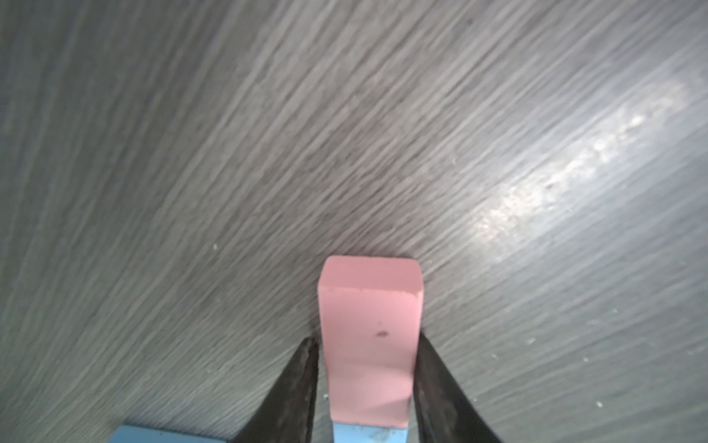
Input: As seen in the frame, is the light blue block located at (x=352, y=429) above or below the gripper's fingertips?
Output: In the frame, the light blue block located at (x=352, y=429) is below the gripper's fingertips.
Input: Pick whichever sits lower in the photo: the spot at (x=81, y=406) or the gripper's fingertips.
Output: The spot at (x=81, y=406) is lower in the photo.
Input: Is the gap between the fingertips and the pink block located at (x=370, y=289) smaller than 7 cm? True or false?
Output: True
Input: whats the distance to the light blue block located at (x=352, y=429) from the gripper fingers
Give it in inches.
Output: It measures 1.0 in.
